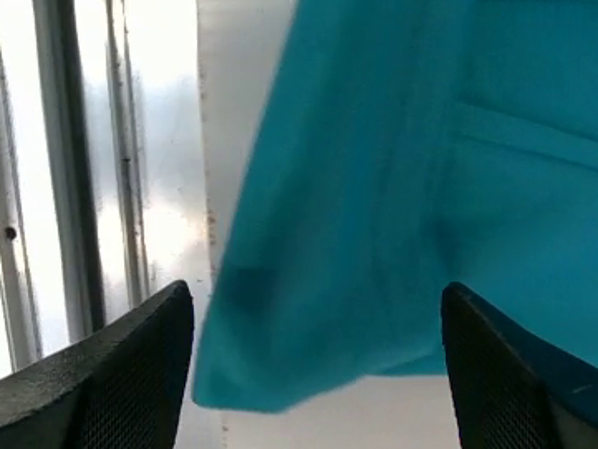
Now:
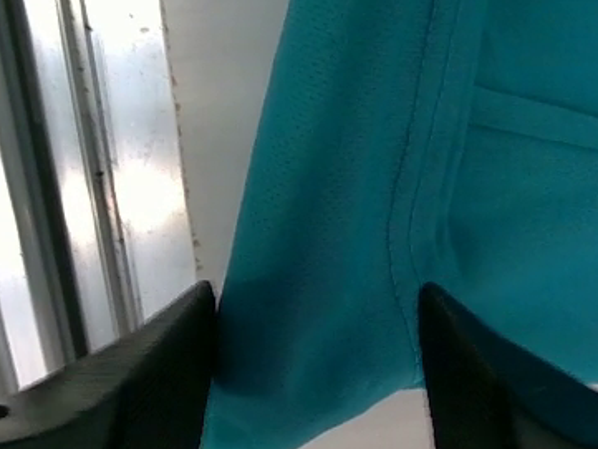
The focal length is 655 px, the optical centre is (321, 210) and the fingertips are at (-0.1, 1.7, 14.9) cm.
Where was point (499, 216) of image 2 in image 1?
[480, 217]
